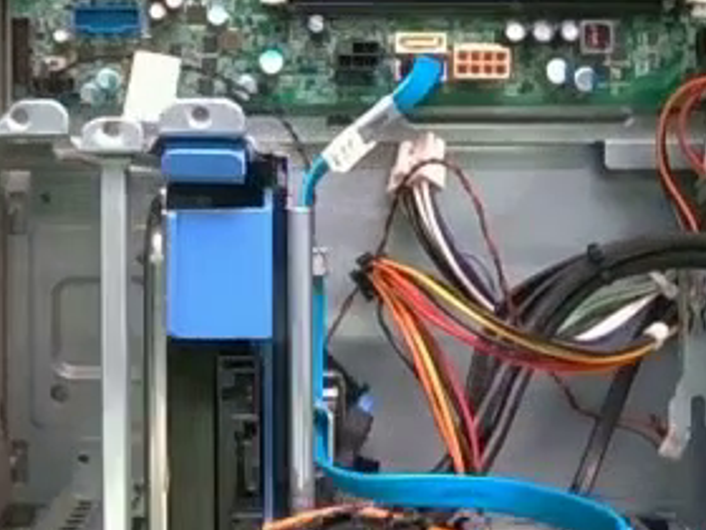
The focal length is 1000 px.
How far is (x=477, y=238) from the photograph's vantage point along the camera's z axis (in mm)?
361

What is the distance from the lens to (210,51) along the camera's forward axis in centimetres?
33.9

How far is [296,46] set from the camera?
34.1 cm

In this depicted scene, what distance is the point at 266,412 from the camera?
0.21 meters

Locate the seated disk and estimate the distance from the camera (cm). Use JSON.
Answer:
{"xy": [218, 271], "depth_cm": 20.4}

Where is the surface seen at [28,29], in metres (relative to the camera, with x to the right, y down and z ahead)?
(-0.111, -0.080, 0.329)

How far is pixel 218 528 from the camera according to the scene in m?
0.21

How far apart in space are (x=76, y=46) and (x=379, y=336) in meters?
0.15

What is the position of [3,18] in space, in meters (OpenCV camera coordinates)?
(-0.121, -0.085, 0.333)

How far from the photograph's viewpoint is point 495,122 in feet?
1.17

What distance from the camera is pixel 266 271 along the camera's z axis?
205 millimetres

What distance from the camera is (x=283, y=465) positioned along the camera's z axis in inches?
8.65

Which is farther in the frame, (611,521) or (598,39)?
(598,39)

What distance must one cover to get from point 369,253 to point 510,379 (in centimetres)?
6.3

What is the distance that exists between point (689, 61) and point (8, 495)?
282mm

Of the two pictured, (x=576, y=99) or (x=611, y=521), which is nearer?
(x=611, y=521)

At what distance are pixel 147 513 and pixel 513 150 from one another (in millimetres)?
201

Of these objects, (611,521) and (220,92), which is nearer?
(611,521)
